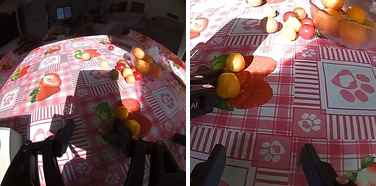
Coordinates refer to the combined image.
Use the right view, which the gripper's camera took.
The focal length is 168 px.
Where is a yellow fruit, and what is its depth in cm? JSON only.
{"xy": [228, 84], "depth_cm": 15.2}
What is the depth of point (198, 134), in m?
0.144
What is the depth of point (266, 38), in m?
0.211
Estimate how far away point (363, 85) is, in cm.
15.2
